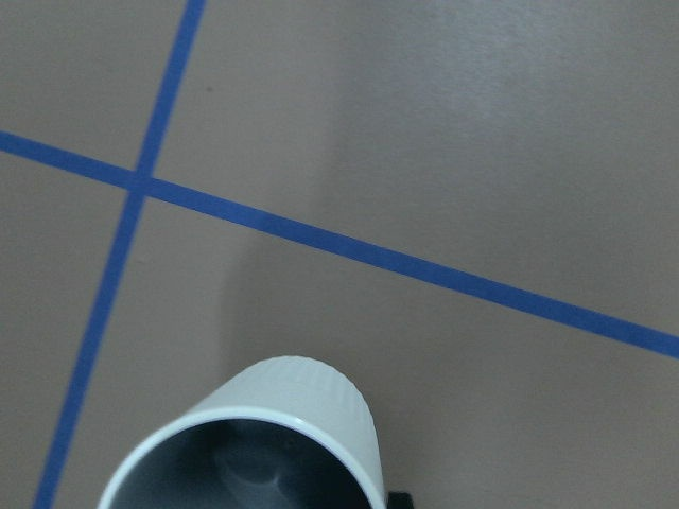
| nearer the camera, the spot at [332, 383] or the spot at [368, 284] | spot at [332, 383] |
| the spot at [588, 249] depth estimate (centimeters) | 24 |
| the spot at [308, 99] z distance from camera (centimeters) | 25 |
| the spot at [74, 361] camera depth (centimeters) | 25 |
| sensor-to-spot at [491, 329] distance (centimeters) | 24 |
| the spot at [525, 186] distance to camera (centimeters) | 24 |
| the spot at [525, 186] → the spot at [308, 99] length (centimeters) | 12 |
